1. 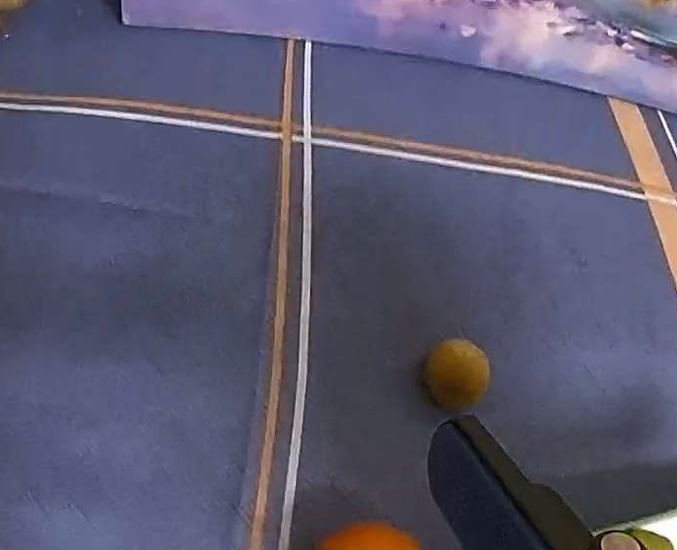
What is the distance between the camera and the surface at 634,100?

339 mm

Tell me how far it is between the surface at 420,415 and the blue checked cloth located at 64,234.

156 mm

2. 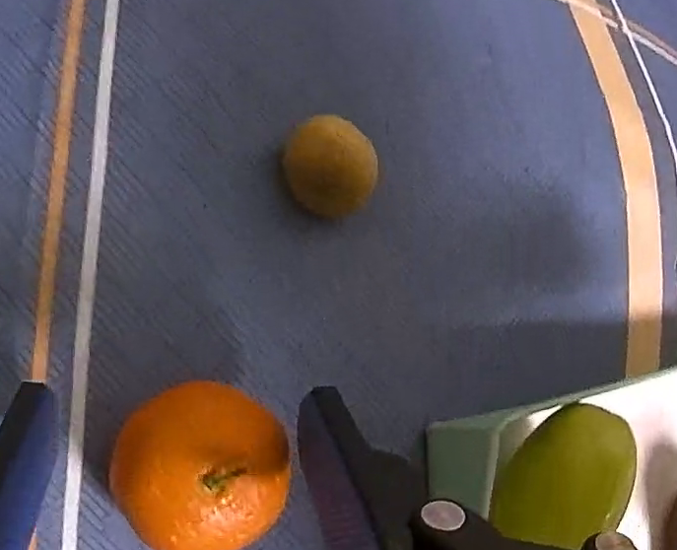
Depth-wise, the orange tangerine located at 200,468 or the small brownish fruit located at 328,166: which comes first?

the orange tangerine

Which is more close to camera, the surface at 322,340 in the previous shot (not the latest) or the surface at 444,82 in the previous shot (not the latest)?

the surface at 322,340 in the previous shot (not the latest)

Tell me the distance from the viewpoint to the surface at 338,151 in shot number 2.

146 mm

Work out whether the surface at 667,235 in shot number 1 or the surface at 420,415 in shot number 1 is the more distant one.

the surface at 667,235 in shot number 1

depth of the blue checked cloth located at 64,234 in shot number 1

222 mm

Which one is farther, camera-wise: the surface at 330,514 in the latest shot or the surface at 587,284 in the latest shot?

the surface at 587,284 in the latest shot

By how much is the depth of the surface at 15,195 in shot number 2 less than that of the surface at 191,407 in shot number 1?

79 mm

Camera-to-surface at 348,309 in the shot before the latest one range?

235 mm

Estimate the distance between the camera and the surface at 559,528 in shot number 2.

141 mm

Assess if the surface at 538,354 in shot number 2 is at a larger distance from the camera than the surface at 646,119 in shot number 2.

no

